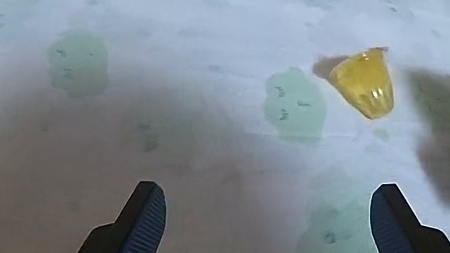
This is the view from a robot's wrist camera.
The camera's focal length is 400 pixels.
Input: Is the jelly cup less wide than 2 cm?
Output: no
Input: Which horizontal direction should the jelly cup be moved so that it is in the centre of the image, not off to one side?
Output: left
